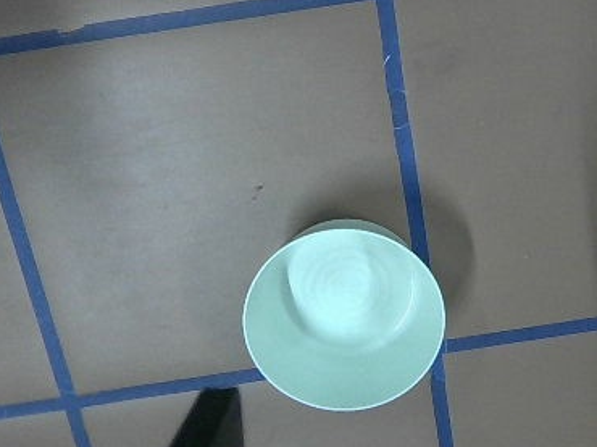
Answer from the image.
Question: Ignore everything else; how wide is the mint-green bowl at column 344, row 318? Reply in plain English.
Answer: The mint-green bowl at column 344, row 318 is roughly 116 mm across.

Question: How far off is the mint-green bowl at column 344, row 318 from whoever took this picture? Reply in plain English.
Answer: The estimated depth of the mint-green bowl at column 344, row 318 from the camera is 494 mm.

